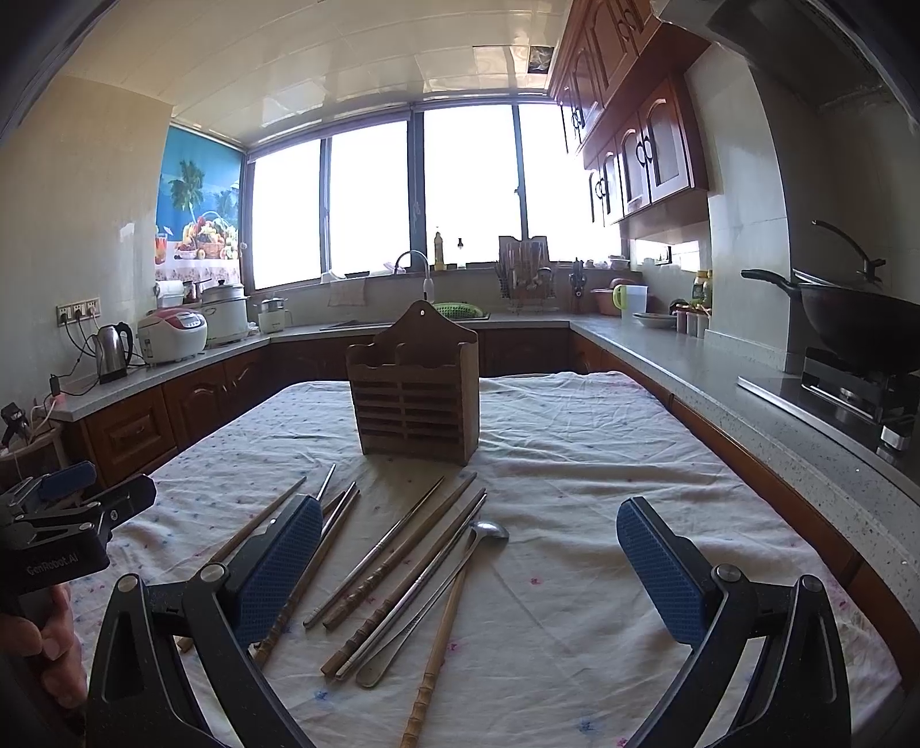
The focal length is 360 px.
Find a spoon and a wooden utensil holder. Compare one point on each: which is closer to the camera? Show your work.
Spoon: pixel (372, 671), depth ≈ 15.3 cm
Wooden utensil holder: pixel (413, 380), depth ≈ 38.9 cm
Compare the depths: 15.3 < 38.9
Closer: spoon
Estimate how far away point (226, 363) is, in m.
1.248
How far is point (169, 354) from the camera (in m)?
1.020
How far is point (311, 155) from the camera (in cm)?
192.0
